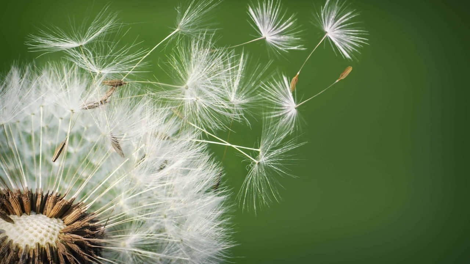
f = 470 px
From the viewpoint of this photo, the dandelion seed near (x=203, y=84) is 6.5 centimetres away.
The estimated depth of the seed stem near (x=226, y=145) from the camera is 6.6 centimetres.
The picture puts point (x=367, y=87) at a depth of 8.4 centimetres.
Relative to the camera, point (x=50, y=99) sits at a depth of 6.4 centimetres.
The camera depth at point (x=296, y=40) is 8.2 centimetres.
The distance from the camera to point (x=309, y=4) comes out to 8.2 centimetres.
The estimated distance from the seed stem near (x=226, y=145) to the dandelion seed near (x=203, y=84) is 0.9 centimetres.
